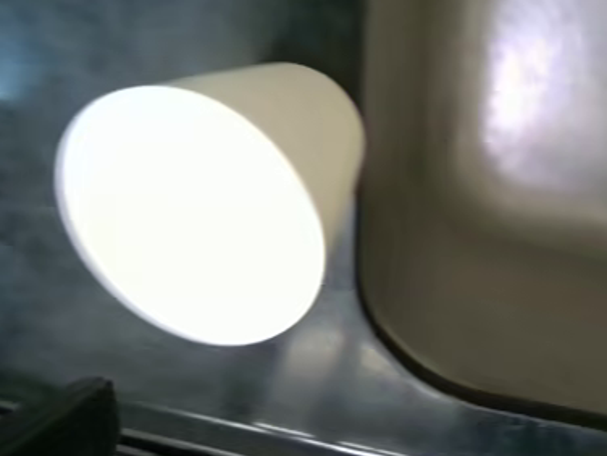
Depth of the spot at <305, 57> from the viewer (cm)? It's about 20.6cm away.
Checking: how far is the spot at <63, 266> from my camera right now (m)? It's 0.309m away.
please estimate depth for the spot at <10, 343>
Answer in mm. 362mm or so.
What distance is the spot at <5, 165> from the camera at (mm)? It's roughly 284mm from the lens.
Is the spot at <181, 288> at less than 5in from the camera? nope
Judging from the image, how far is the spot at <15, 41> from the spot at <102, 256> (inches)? It's about 5.5in.
